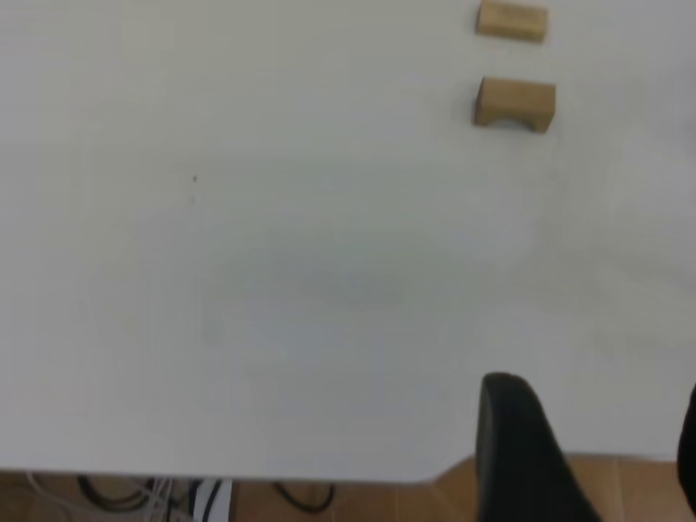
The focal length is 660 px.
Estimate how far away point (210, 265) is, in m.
0.523
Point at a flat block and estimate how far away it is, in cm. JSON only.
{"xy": [512, 21], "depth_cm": 60.6}
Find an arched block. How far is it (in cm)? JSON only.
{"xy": [514, 102], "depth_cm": 55.0}
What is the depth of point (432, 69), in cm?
60.3
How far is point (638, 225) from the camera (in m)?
0.538
